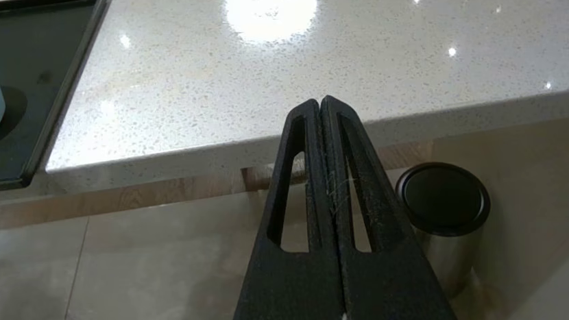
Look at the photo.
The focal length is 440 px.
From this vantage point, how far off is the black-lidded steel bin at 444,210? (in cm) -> 101.3cm
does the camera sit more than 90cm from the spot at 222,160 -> no
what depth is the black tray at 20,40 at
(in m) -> 0.555m
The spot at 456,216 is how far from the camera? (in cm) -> 99.9cm
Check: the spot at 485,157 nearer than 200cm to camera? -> yes
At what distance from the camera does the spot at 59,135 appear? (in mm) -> 442mm
